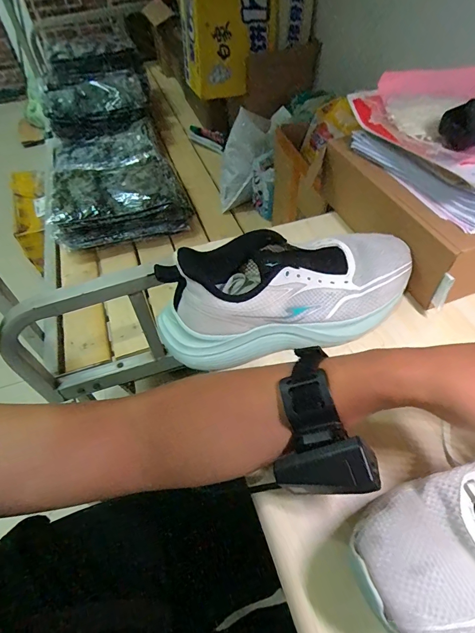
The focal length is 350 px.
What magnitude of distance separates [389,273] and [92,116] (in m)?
1.320

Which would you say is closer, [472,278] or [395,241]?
[395,241]

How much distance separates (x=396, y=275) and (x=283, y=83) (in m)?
1.027

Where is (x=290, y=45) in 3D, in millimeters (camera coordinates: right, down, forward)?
(153, -784, 1020)

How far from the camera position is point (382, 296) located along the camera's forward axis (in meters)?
0.367

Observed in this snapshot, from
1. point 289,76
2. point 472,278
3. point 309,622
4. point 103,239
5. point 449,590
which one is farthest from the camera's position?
point 289,76

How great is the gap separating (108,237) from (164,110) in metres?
0.619

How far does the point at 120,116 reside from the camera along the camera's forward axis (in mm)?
1305

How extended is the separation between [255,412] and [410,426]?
15.4cm

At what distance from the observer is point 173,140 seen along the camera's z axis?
4.404 ft

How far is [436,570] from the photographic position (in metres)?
0.209

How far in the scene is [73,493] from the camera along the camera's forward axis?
0.852 ft

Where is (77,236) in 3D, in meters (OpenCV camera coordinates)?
(-0.435, -0.217, 0.957)

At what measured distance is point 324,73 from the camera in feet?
3.782

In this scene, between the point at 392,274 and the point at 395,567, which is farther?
the point at 392,274

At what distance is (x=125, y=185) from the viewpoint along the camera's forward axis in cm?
102.0

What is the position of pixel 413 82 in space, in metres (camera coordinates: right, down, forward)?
(0.235, -0.313, 0.473)

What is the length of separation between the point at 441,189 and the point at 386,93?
179 mm

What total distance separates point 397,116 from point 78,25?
2257 mm

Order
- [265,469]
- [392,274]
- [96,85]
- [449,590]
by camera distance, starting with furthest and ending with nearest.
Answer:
1. [96,85]
2. [392,274]
3. [265,469]
4. [449,590]

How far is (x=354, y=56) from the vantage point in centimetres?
113.1

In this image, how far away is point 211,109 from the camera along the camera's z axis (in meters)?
1.179

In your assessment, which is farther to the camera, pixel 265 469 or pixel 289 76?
pixel 289 76
